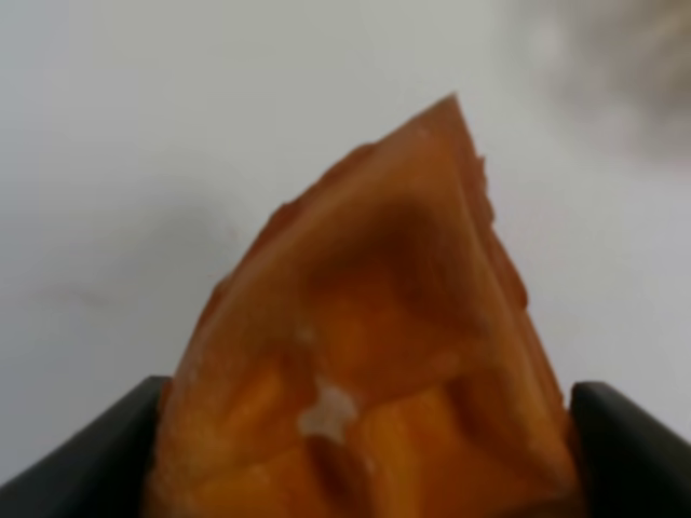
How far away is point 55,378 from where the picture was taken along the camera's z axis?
20.8 cm

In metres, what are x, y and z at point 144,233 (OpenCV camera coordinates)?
(-0.066, -0.009, 0.208)

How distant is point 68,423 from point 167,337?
42mm

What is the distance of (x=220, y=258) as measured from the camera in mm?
207

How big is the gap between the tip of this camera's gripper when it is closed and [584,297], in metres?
0.10

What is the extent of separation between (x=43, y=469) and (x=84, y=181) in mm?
154

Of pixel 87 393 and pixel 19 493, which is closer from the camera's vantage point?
pixel 19 493

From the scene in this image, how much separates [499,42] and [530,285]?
0.08 m

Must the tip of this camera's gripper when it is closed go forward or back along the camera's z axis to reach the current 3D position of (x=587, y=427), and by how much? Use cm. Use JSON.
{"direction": "back", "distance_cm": 2.6}

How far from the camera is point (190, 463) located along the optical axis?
79 mm

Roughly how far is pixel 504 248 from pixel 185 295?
101 mm

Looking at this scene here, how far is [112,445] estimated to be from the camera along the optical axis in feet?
0.28

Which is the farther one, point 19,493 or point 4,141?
point 4,141

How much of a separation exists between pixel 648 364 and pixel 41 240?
193mm

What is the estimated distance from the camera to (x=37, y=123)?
0.706 ft

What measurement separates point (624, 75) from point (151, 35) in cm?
14.9

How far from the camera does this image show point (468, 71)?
0.21m

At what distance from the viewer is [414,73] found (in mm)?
207

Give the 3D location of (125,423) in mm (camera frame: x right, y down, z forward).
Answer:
(-31, 22, 90)

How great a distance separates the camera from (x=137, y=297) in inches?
8.17

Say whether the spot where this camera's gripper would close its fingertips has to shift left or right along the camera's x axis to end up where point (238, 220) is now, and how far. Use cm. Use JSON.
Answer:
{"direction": "left", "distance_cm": 3.9}

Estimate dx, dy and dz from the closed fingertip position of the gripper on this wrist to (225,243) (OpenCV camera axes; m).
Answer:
(-0.043, -0.036, 0.083)

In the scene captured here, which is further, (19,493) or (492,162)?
(492,162)

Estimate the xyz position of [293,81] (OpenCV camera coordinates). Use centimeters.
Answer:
(-1.8, -5.8, 20.9)

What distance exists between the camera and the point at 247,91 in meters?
0.21
